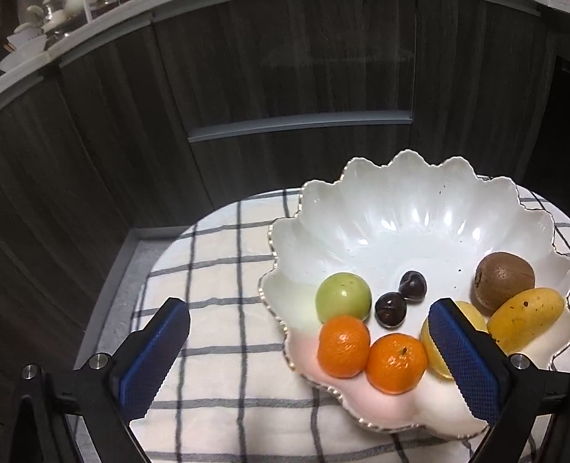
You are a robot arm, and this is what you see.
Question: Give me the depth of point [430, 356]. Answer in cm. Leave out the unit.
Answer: 18.5

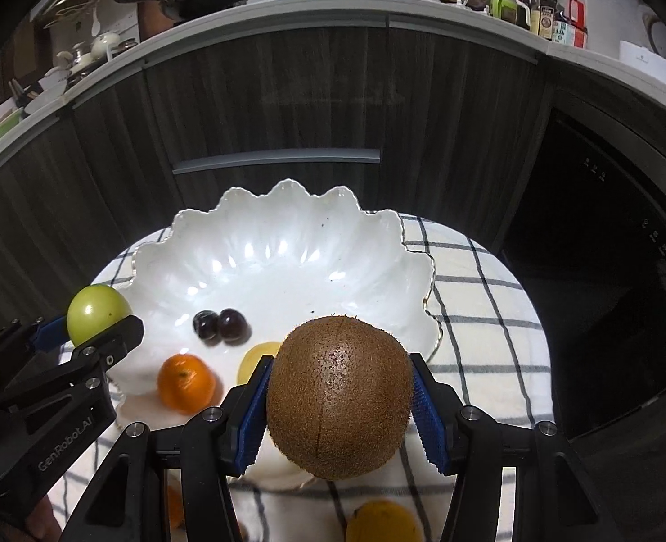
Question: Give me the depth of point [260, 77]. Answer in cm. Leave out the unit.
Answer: 50.2

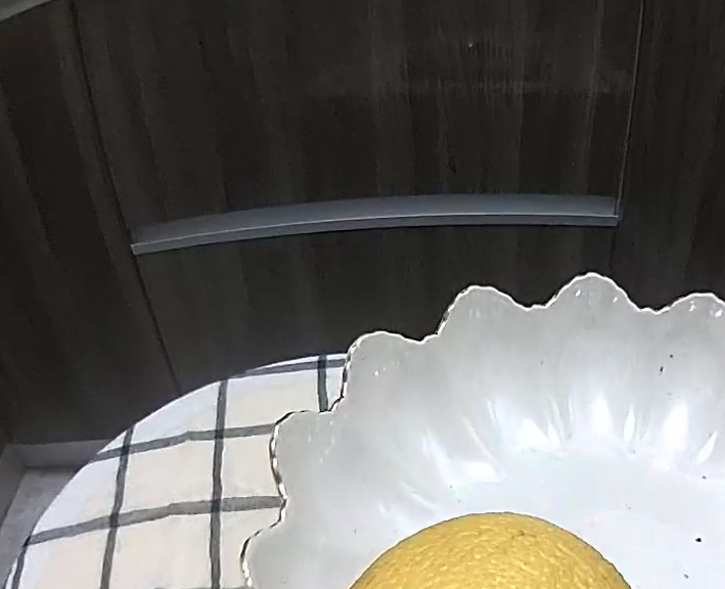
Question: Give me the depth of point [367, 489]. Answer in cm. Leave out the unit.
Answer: 26.4

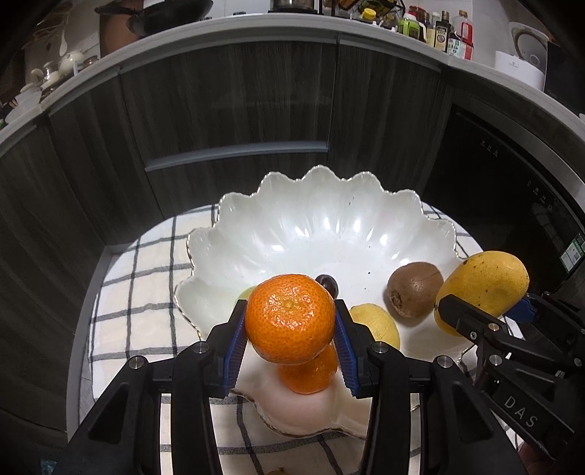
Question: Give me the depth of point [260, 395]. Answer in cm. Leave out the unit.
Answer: 13.3

